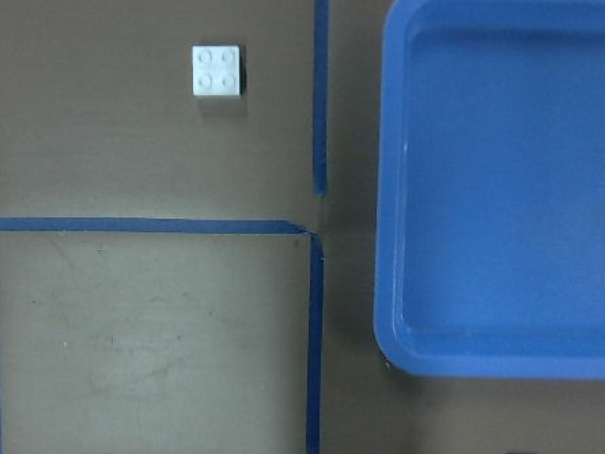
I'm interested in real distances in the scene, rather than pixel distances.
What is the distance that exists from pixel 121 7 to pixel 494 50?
26.6 cm

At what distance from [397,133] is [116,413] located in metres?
0.292

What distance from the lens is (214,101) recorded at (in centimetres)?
45.2

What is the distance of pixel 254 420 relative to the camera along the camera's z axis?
475 millimetres

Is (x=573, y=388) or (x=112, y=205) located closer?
(x=112, y=205)

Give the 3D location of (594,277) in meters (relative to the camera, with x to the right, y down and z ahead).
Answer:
(0.215, 0.038, 0.477)

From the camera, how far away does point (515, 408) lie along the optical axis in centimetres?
48.5

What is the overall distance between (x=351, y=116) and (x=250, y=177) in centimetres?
8.5

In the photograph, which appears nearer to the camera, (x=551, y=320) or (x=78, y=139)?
(x=78, y=139)

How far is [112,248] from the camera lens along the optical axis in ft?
1.499

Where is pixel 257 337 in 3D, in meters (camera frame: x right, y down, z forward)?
(-0.034, 0.083, 0.469)

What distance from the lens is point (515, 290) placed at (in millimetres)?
475

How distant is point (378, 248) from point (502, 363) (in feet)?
0.395

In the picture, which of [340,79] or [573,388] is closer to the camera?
[340,79]

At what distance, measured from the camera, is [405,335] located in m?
0.464

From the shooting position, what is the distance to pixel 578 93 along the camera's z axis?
1.523 feet

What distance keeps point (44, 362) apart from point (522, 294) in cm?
36.0

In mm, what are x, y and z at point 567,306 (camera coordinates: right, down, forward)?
(196, 59, 478)

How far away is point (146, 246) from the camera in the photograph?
1.504 feet

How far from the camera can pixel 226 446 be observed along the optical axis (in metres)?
0.476

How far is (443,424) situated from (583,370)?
0.351 ft
